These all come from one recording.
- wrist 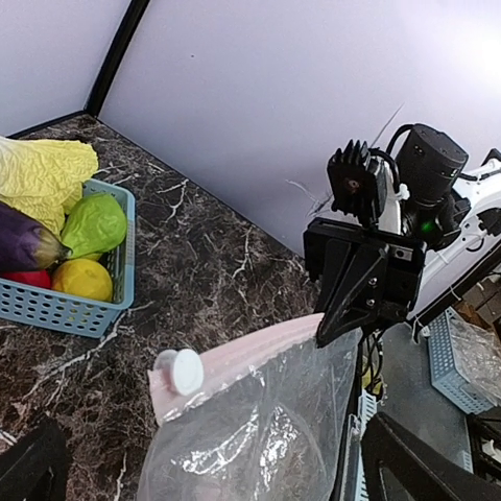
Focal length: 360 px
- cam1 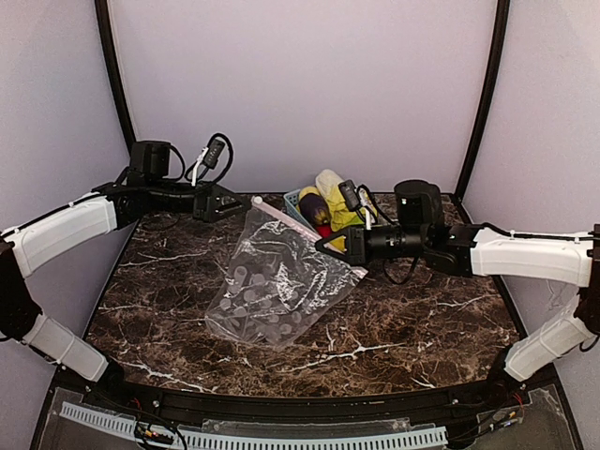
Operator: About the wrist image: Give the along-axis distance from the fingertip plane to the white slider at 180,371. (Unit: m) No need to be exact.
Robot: 0.02 meters
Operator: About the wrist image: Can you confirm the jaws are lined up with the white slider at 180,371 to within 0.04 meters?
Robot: yes
